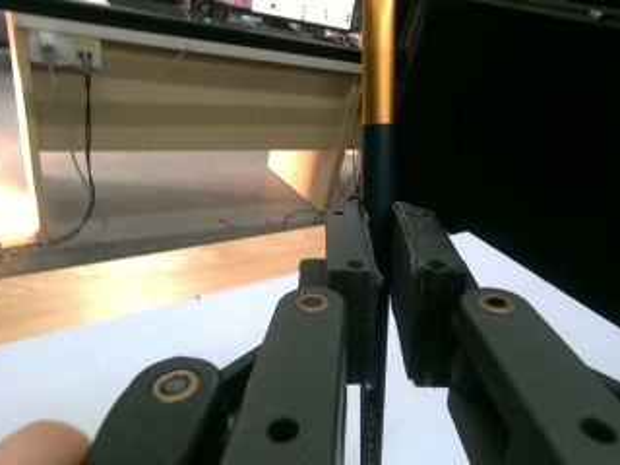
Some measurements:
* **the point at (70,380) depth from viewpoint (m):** 0.28
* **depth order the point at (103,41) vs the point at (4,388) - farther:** point at (103,41)
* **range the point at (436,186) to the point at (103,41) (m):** 1.11
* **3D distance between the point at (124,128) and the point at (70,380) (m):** 1.28
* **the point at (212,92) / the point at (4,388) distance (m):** 1.36
